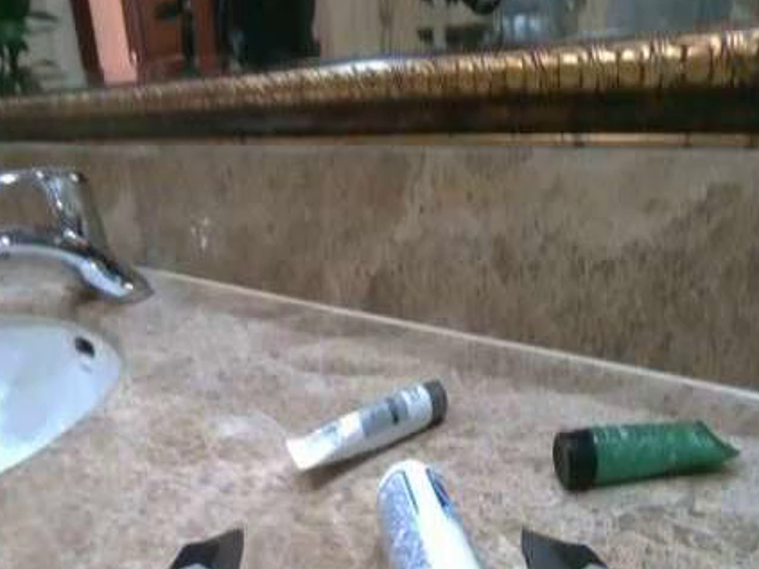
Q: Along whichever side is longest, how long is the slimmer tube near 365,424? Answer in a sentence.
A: Judging from the image, the slimmer tube near 365,424 is about 11.2 cm long.
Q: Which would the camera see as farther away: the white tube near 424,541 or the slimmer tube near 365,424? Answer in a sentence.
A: Between the slimmer tube near 365,424 and the white tube near 424,541, the one that lies farther from the camera is the slimmer tube.
